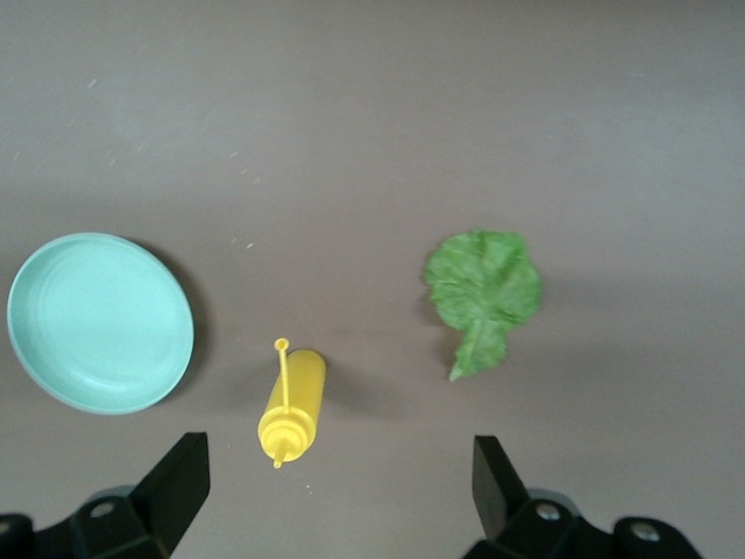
Considering only width, is the mint green plate located at (101,325) too wide to pass between fingers opened to 12 centimetres? Answer yes or no.
Yes
Which direction, right or left, gets the yellow squeeze bottle located at (288,424) over to the green lettuce leaf located at (482,278)?
Right
To get to the yellow squeeze bottle located at (288,424), what vertical direction in the photo does the green lettuce leaf located at (482,278) need to move in?
Down
What should the robot do to move the yellow squeeze bottle located at (288,424) to where the mint green plate located at (101,325) is? Give the distances along the camera's left/right, up/down and forward/back. Give it in centimeters. No need to be exact.
Left: 24 centimetres; up: 7 centimetres; forward: 14 centimetres
